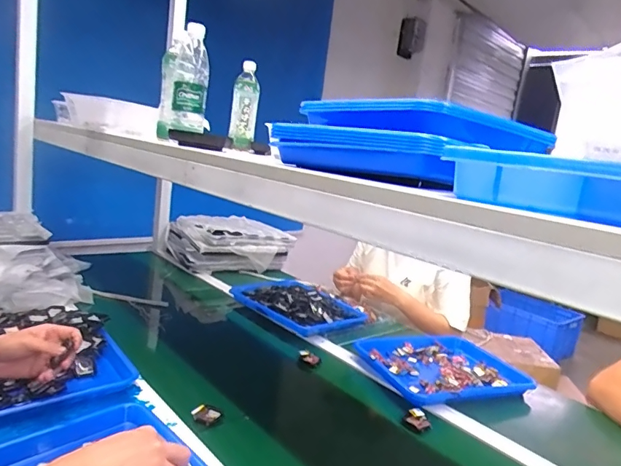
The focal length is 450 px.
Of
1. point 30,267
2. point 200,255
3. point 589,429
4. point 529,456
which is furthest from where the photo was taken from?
point 200,255

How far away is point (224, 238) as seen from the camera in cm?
139.5

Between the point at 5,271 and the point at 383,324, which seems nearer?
the point at 5,271

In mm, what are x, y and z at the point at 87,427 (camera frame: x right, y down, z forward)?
(-305, 267, 616)

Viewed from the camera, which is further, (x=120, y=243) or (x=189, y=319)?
(x=120, y=243)

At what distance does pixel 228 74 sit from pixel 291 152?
1.864 ft

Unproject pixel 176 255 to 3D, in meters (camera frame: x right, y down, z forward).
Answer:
(-0.435, 0.072, 1.467)

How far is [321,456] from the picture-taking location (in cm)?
213.7

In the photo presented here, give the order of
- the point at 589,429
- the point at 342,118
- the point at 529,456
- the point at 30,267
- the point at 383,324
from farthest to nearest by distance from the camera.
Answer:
1. the point at 383,324
2. the point at 30,267
3. the point at 589,429
4. the point at 529,456
5. the point at 342,118

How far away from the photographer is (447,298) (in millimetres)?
1268

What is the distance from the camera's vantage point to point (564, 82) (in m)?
0.32

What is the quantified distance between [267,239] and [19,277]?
72.4 centimetres

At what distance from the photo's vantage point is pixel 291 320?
109.0 centimetres

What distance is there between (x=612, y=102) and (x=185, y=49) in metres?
0.71

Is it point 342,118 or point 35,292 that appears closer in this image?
point 342,118

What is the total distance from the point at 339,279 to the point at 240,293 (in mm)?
302

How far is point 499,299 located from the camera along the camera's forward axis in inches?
100.73

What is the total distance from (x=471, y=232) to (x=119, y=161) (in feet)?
2.20

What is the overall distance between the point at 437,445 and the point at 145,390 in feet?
1.61

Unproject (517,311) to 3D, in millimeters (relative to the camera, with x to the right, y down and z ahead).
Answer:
(1172, 443, 2548)

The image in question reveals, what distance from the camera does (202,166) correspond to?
60.4 centimetres

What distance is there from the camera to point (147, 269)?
1.51 m

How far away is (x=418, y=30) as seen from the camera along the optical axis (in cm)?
265.8
